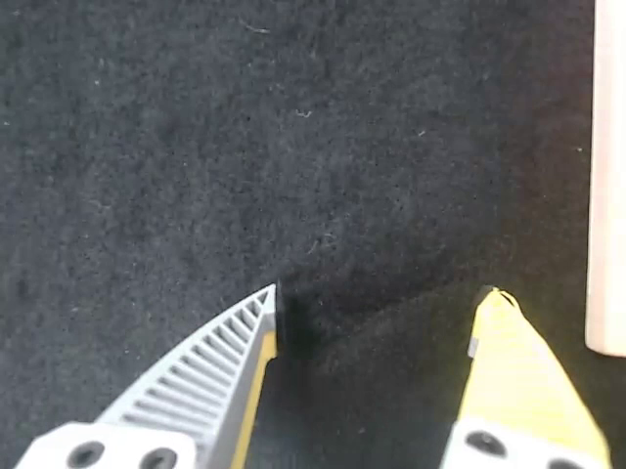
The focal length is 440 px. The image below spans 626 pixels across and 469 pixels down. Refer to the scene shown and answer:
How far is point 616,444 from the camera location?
12.1 centimetres

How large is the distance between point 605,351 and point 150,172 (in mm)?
136

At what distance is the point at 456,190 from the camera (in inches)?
4.92

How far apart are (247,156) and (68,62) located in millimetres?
60

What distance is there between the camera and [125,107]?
130 mm

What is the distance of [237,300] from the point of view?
0.417 ft

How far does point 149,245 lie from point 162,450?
0.069 metres

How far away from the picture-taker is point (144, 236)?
129mm

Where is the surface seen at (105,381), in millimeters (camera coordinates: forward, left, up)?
(129, 57, -44)

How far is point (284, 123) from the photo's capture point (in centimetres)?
12.8

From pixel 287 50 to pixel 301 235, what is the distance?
0.175 feet

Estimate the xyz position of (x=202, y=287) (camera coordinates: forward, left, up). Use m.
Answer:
(0.128, 0.029, -0.017)

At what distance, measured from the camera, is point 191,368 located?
0.094 metres

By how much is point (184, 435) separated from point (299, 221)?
2.64 inches

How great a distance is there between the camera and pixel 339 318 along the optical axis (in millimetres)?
126

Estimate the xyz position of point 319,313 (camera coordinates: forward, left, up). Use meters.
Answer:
(0.126, -0.005, -0.024)

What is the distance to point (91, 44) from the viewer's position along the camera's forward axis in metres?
0.131

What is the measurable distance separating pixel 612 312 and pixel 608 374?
0.059 feet
